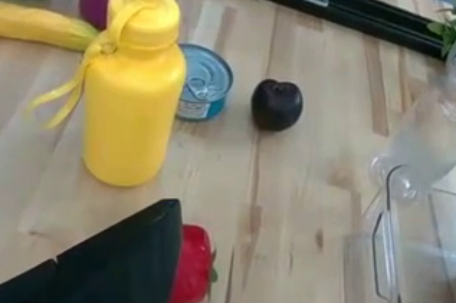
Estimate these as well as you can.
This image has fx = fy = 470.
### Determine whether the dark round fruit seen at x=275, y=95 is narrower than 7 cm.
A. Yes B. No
A. Yes

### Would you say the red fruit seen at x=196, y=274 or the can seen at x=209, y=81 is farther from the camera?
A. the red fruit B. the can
B. the can

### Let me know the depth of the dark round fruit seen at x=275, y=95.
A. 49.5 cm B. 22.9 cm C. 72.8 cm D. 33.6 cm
A. 49.5 cm

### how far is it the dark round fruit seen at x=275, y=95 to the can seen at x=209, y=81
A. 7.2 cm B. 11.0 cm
A. 7.2 cm

